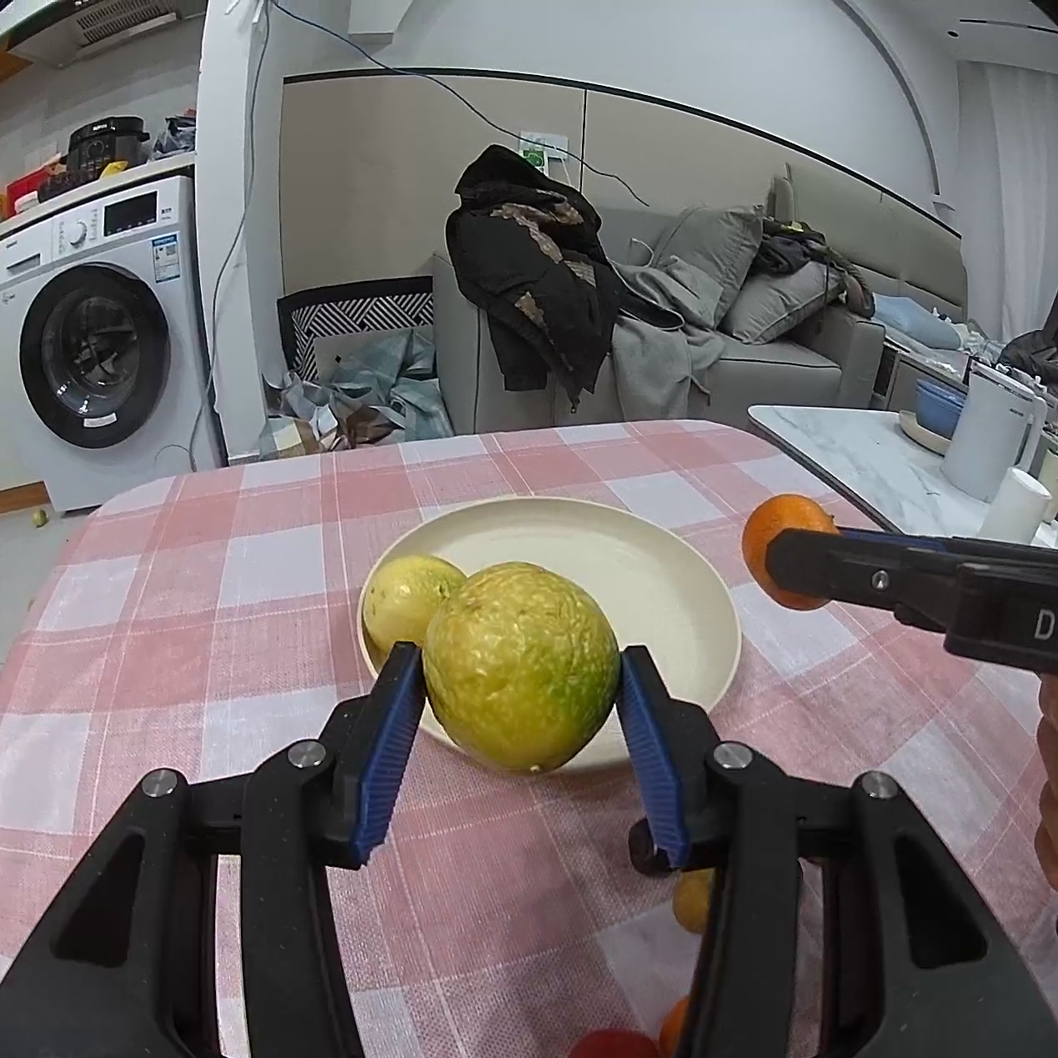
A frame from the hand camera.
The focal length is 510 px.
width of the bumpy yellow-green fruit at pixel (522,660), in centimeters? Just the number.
4.3
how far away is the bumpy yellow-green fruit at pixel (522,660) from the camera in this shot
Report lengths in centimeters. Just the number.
9.8
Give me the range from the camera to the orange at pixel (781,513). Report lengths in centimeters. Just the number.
15.4
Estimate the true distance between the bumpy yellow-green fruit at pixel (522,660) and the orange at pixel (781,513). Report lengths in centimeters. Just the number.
10.6
